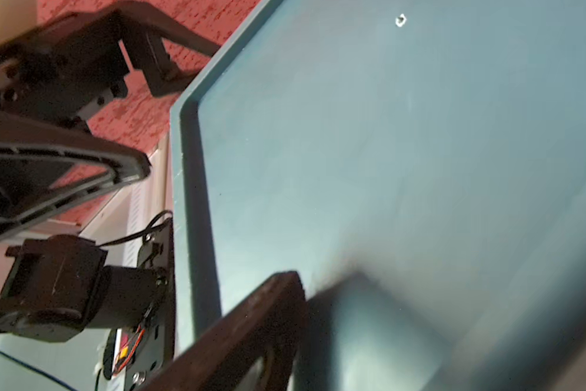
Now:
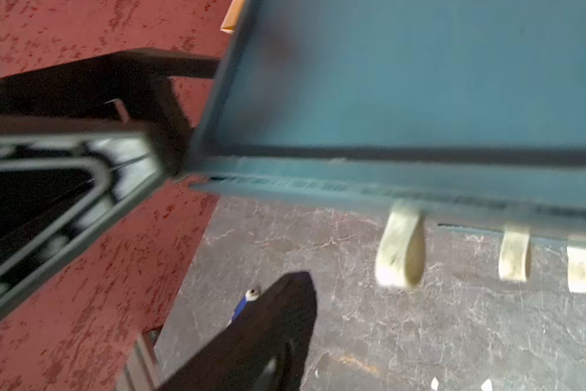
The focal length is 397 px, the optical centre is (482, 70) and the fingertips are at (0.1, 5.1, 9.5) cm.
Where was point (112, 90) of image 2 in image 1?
[119, 32]
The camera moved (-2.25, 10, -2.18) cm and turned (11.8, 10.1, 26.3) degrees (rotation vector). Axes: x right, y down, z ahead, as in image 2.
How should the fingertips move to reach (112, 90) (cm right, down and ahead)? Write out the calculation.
In image 1: (119, 32)
Lens distortion: small
With the camera's turn undone = (119, 32) rotated by (-11.8, -10.1, -26.3) degrees = (-11, 342)
Shift in y = 342 - 90 = 252 px
Pixels from centre = 342 - 70 = 272 px
Depth = (focal length * move down - pixels from centre * move ahead) / shift = (397 * 10 - 272 * (-2.18)) / 252 = (3970 - (-592.96)) / 252 = 4562.96 / 252 = 18.1 cm
Right of the camera = (x - centre x) * depth / focal length = (112 - 482) * 18.1 / 397 = -16.9 cm
Down from the camera = (y - centre y) * depth / focal length = (90 - 70) * 18.1 / 397 = 0.9 cm
Offset = (right, down, depth) - fingertips = (-16.9, 0.9, 18.1) - (0.1, 5.1, 9.5) = (-17.0, -4.2, 8.6) cm
Between the fingers? no
